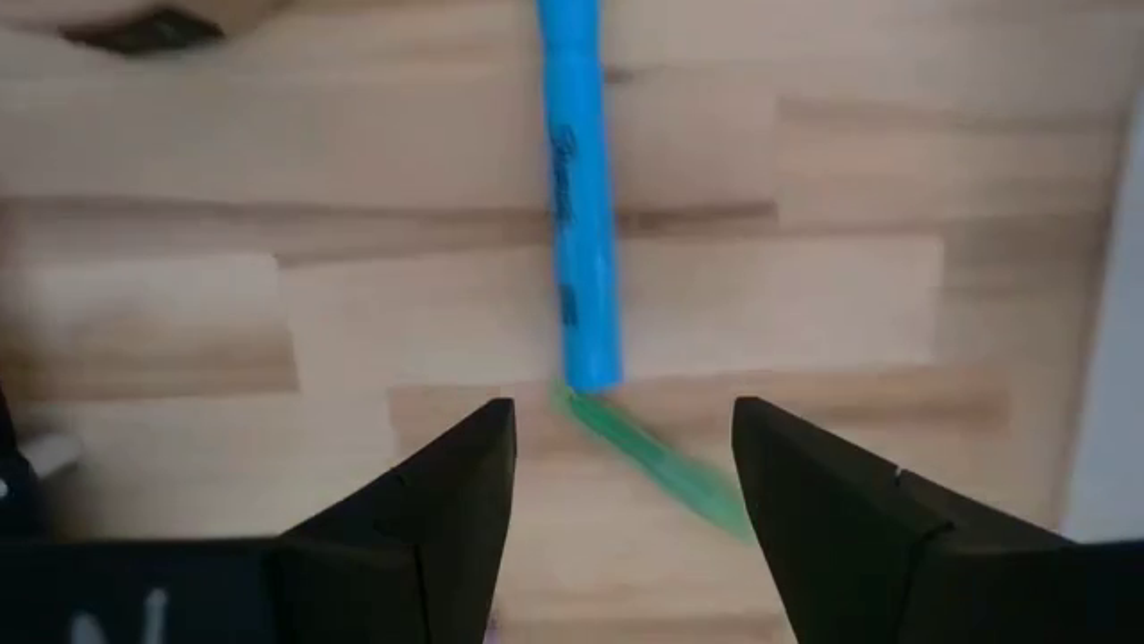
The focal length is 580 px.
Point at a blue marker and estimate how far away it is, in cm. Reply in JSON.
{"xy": [574, 52], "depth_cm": 14.7}
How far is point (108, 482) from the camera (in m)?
0.198
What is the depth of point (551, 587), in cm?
20.7
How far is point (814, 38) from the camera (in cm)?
15.9
